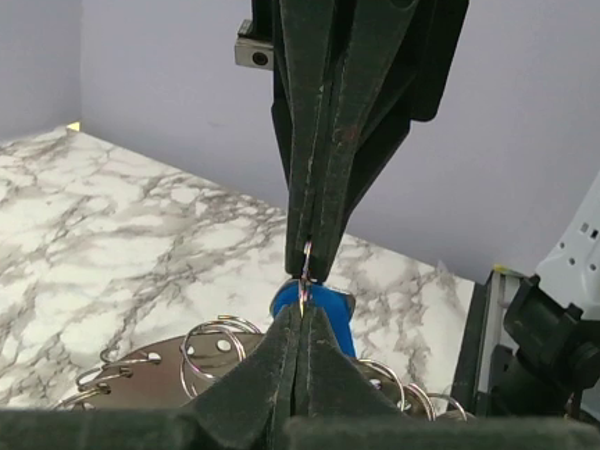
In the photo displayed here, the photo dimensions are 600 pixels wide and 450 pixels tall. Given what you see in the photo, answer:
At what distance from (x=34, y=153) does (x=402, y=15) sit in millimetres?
796

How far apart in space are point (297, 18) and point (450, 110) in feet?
2.10

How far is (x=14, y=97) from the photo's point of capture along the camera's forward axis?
833mm

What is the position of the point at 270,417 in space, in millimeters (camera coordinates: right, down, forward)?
(-4, 27, 76)

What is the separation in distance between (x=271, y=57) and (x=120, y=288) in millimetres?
435

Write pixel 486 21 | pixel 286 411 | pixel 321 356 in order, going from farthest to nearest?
pixel 486 21, pixel 321 356, pixel 286 411

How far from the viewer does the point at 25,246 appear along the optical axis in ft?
2.00

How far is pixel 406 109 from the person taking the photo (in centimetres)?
19.3

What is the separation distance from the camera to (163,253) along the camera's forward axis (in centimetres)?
65.7

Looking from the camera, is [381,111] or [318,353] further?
[381,111]

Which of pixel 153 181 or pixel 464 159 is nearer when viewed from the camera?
pixel 464 159

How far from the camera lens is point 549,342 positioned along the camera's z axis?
0.45 metres

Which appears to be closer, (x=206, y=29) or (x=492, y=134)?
(x=492, y=134)

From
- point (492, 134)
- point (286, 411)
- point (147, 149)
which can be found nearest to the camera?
point (286, 411)

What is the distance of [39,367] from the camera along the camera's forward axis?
461 mm

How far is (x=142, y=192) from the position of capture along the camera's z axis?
78.6 centimetres

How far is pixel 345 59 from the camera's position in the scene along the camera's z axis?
146 millimetres

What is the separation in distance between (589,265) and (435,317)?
0.26m

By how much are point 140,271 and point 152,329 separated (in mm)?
101

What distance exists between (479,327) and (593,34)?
0.38 meters

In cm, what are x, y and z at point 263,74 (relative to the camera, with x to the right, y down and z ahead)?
(-5.4, -22.3, 82.4)

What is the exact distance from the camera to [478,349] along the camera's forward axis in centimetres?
62.2

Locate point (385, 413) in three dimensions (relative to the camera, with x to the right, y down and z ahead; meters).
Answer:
(0.012, 0.027, 0.077)
